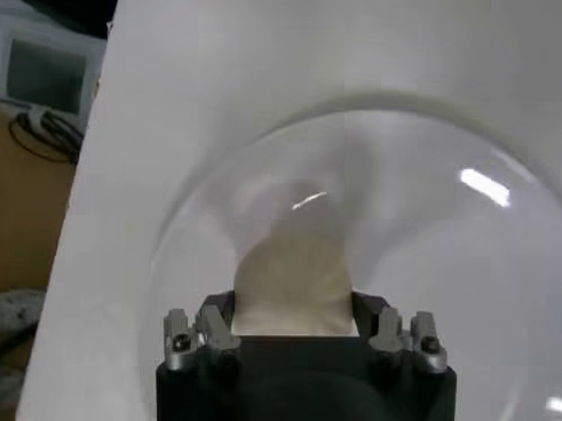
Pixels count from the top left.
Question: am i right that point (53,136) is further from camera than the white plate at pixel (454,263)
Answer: yes

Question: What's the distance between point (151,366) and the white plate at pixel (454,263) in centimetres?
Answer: about 23.5 centimetres

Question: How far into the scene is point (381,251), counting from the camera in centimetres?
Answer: about 27.5 centimetres

